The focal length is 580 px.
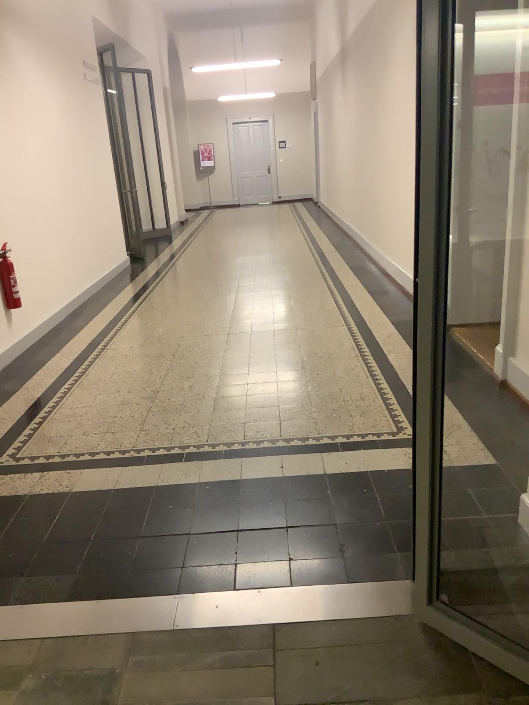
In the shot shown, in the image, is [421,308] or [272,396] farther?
[272,396]

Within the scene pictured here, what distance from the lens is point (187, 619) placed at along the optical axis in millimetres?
1916

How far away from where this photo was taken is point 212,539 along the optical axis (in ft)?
7.60

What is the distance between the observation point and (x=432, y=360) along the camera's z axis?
1.55 meters

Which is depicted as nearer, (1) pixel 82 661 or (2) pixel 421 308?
(2) pixel 421 308

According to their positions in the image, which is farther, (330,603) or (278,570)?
(278,570)

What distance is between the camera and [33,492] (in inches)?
109

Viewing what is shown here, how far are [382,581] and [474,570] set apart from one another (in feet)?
1.09

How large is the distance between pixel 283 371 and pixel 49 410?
1.54m

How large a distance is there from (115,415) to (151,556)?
141 cm

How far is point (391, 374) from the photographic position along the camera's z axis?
3.81m

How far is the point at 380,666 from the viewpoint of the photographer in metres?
1.70

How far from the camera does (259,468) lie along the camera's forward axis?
2836 millimetres

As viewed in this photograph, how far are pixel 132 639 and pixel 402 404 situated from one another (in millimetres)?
2050

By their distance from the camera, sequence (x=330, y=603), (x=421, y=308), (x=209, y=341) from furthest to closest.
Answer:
(x=209, y=341) > (x=330, y=603) > (x=421, y=308)

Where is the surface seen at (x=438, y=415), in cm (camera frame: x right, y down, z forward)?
(48, 20, 161)

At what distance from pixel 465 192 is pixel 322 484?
2.83m

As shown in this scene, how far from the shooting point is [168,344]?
4.77 m

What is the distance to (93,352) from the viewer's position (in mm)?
4766

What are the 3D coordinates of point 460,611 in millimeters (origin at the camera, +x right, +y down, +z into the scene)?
(618, 838, 1837)

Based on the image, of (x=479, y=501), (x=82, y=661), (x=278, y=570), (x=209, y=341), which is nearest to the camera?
(x=479, y=501)

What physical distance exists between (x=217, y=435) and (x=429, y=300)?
1.91m

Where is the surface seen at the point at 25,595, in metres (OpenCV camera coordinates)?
(-0.85, 0.89, 2.08)
